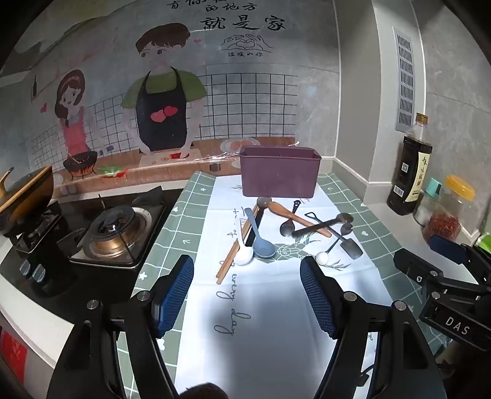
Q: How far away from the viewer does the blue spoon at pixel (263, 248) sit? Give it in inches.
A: approximately 12.0 inches
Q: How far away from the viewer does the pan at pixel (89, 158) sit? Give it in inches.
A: approximately 19.4 inches
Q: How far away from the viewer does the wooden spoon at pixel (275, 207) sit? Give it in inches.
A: approximately 15.5 inches
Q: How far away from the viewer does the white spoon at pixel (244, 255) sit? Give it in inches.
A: approximately 11.7 inches
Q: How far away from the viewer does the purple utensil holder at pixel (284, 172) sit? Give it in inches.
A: approximately 16.4 inches
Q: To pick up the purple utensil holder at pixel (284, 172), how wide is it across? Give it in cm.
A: approximately 18.0 centimeters
